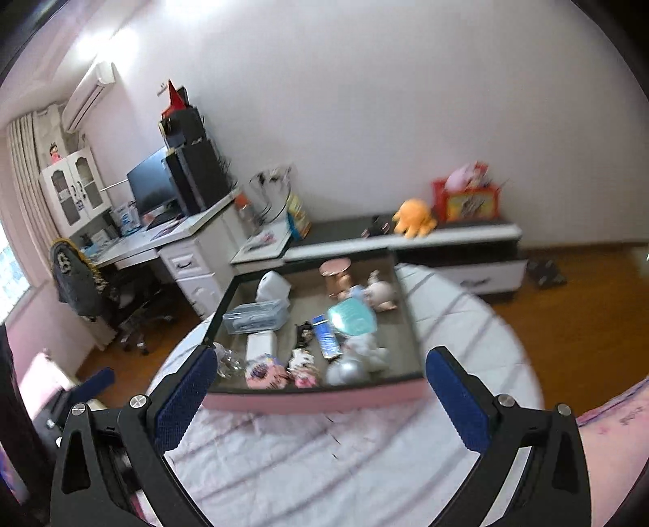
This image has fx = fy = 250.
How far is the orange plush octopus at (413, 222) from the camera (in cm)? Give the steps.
True size ≈ 17.1 cm
Edges: (403, 202), (420, 236)
Apparent size = √((420 − 403)² + (236 − 202)²) = 38 px
Depth = focal length × true size ÷ apparent size = 250 × 17.1 ÷ 38 = 112.5 cm
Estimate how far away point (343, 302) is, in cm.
33.7
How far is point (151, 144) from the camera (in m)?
1.287
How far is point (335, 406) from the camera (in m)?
0.243
